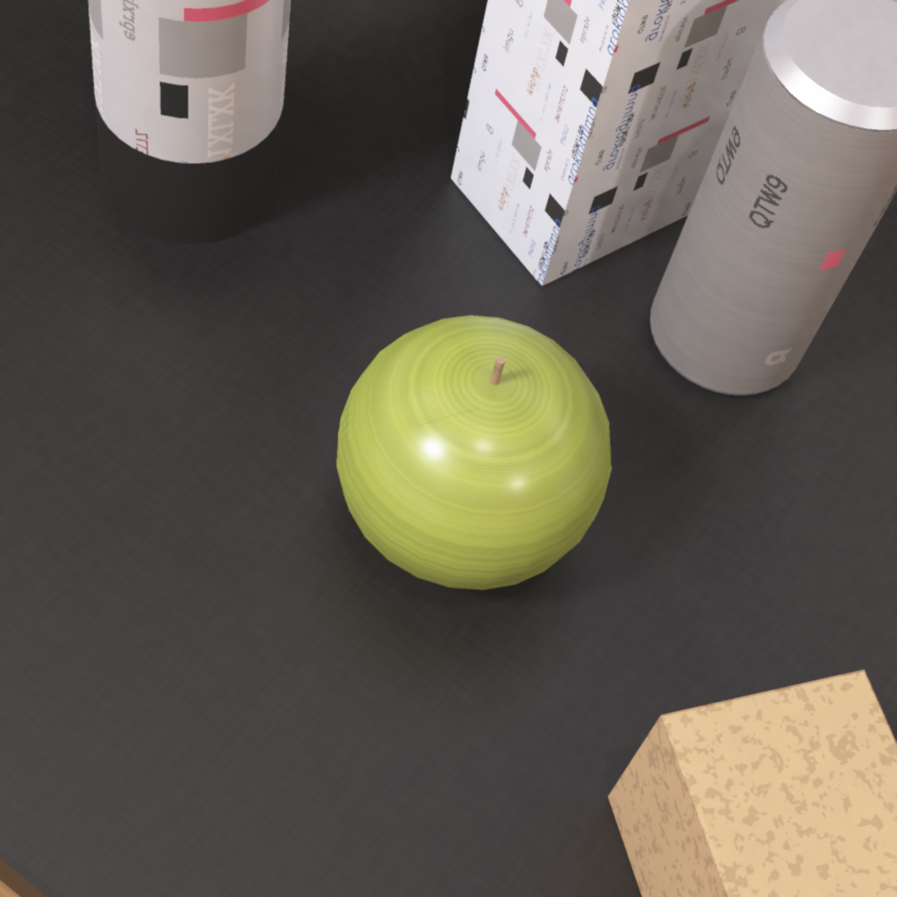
Operator: Identify the one closer to the camera: the surface at (x=785, y=318) or the surface at (x=669, y=232).
Robot: Pretty sure it's the surface at (x=785, y=318).
Operator: Is the can located at (x=785, y=197) in excess of 80 centimetres from the lens?
Robot: Nope
Operator: How far away from the viewer does the surface at (x=812, y=249) sit?
Robot: It's 45.9 centimetres away.
Operator: What's the distance to the surface at (x=834, y=133) from the camera position?
Robot: Roughly 42.0 centimetres from the viewpoint.
Operator: In this photo, does the surface at (x=622, y=20) lie less than 80 centimetres from the point the shot was taken from?
Robot: Yep
Operator: What depth would a depth sensor at the camera report for the surface at (x=345, y=465)?
Robot: 44.2 centimetres, roughly.
Operator: depth from camera for the surface at (x=840, y=178)
Robot: Estimated at 43.3 centimetres.
